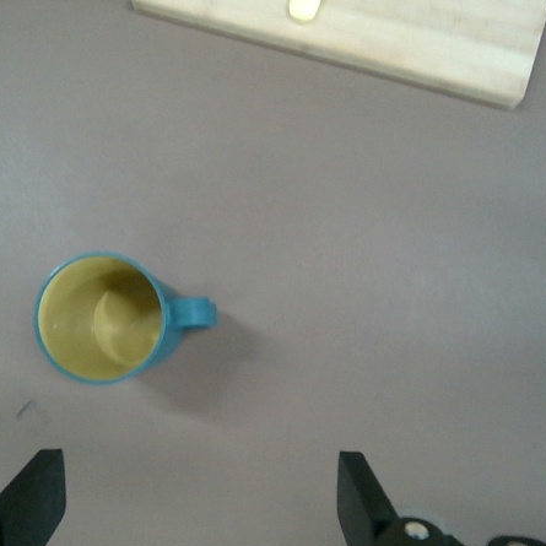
- Robot, how far are your fingertips from the cup seen at <106, 319>? (Unit: centimetres) A rough figure will do. Number only.
= 24
